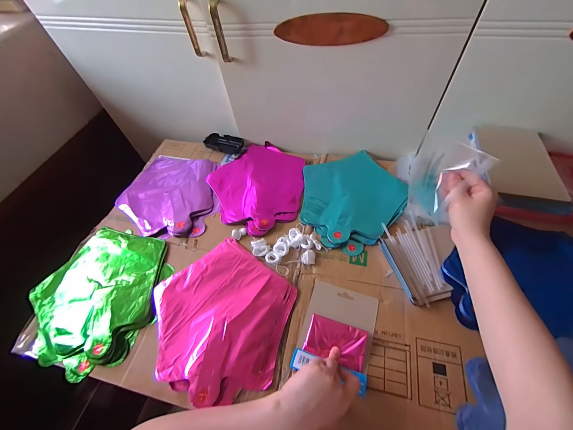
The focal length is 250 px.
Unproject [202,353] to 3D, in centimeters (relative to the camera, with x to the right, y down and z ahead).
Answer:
(-13.6, 22.5, 41.5)

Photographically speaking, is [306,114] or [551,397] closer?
[551,397]

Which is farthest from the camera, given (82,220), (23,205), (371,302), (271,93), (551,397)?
(82,220)

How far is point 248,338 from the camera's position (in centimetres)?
42.2

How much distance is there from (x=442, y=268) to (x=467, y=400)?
0.198 meters

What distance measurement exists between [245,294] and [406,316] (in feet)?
0.926

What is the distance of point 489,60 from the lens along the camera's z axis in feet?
1.513

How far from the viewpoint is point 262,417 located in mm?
308

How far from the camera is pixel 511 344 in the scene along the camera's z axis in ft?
0.981

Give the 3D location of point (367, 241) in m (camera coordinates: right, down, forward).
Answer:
(0.164, 0.054, 0.514)

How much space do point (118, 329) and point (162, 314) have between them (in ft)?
0.259

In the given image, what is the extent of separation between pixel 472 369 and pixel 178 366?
45.6 cm

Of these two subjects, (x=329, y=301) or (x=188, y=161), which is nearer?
(x=329, y=301)

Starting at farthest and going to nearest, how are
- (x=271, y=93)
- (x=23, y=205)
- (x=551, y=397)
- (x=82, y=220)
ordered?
1. (x=82, y=220)
2. (x=23, y=205)
3. (x=271, y=93)
4. (x=551, y=397)

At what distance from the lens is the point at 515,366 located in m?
0.290

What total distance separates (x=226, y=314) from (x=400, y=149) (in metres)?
0.573

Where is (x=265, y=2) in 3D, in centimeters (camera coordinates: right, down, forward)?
(-4.4, -45.6, 54.5)

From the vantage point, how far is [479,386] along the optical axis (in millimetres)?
372

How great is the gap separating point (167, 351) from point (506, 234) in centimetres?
70.7

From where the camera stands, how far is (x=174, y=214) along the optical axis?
58.0 cm

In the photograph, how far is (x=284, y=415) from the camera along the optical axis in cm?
30.7

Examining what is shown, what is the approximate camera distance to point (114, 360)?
437 millimetres
